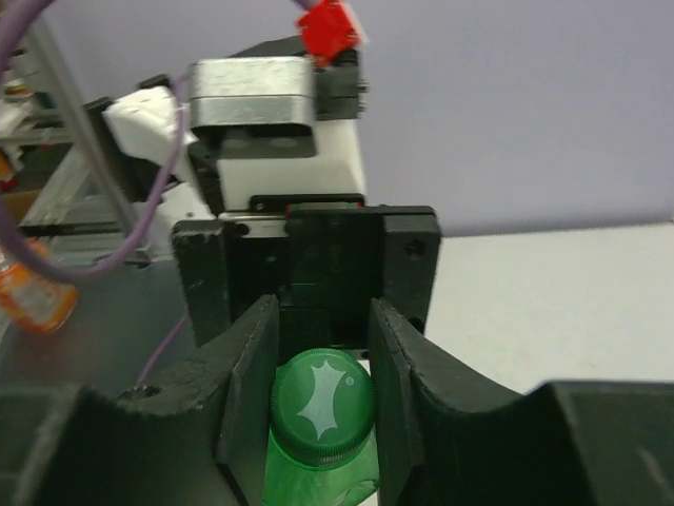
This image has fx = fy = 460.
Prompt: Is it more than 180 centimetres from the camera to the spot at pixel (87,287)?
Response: no

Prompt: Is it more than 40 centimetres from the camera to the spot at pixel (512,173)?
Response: yes

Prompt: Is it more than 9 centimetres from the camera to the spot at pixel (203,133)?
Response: yes

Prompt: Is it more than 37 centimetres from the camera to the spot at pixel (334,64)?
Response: no

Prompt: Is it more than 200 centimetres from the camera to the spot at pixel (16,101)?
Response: no

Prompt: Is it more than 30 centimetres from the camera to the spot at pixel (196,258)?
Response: no

